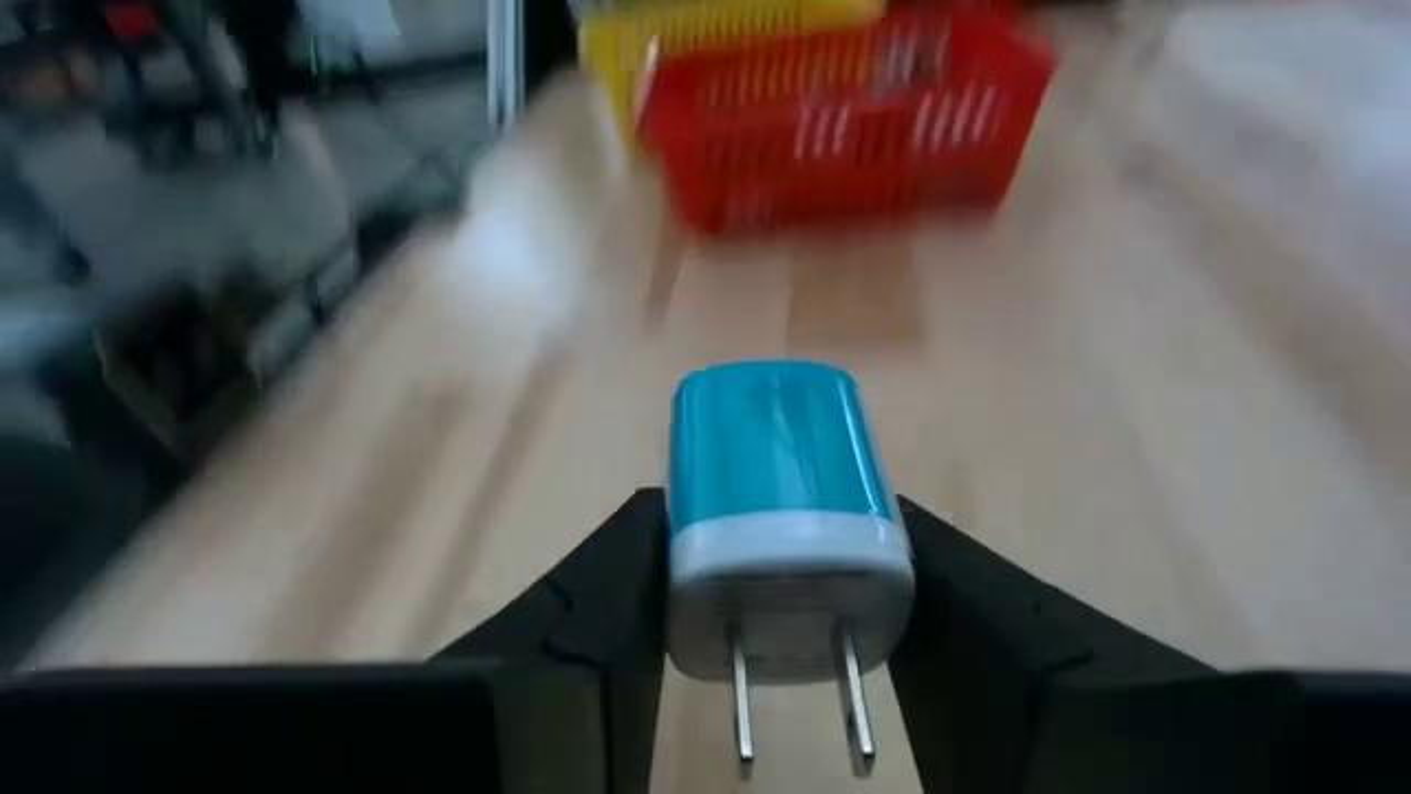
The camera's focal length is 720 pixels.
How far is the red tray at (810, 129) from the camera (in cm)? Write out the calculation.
True span ≈ 13.8 cm
Edges: (647, 139), (1042, 99)
Span in pixels = √((1042 − 647)² + (139 − 99)²) = 397 px
Depth = focal length × true span ÷ span in pixels = 720 × 13.8 ÷ 397 = 25.0 cm
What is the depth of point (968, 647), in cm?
7.3
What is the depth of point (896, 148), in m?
0.261
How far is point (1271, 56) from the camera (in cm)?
34.7
